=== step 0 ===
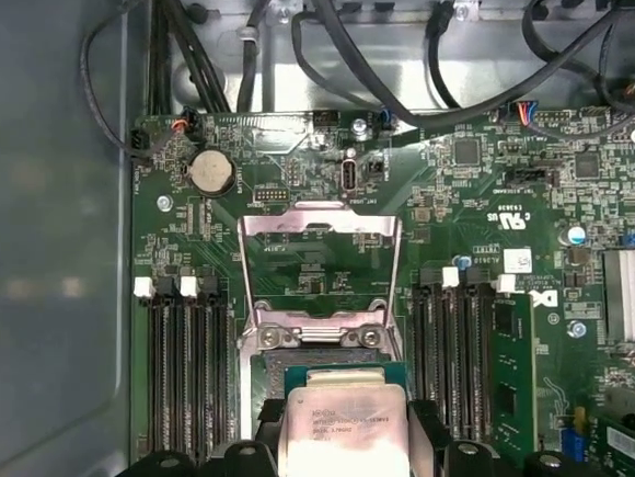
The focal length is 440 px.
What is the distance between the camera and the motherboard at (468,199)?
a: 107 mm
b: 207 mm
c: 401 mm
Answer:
b: 207 mm
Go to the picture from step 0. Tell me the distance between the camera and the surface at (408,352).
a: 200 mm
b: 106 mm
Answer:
a: 200 mm
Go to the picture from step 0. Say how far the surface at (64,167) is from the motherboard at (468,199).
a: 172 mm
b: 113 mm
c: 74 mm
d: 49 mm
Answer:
a: 172 mm
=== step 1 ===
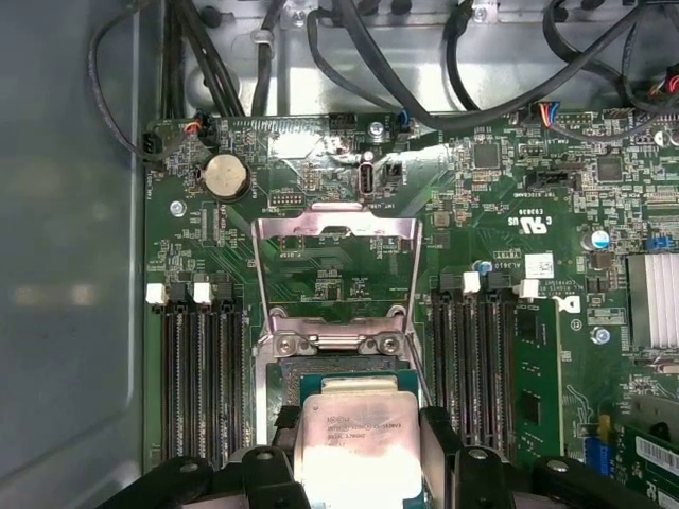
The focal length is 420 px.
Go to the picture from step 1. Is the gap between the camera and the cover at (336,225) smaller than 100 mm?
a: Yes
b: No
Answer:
b: No
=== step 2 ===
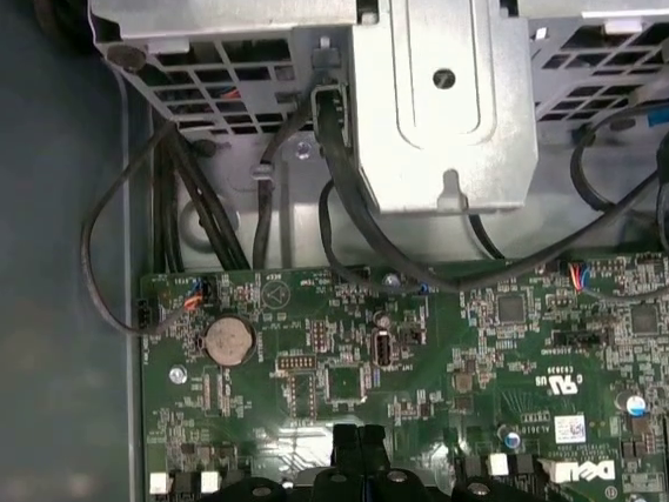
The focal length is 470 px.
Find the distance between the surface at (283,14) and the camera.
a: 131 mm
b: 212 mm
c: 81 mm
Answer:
a: 131 mm
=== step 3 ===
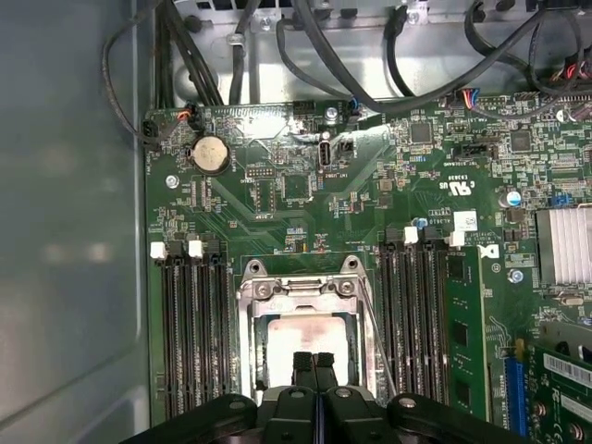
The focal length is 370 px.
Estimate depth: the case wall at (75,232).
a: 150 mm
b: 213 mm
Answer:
a: 150 mm
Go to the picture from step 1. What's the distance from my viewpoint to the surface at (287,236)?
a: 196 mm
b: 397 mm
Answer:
a: 196 mm
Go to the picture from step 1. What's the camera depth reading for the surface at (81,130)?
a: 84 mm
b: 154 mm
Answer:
b: 154 mm
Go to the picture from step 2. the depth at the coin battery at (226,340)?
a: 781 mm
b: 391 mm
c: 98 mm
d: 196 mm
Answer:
d: 196 mm
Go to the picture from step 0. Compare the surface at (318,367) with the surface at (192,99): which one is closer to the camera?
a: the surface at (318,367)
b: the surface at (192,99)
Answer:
a: the surface at (318,367)
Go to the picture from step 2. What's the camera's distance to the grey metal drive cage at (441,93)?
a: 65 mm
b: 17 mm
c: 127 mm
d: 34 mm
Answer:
c: 127 mm
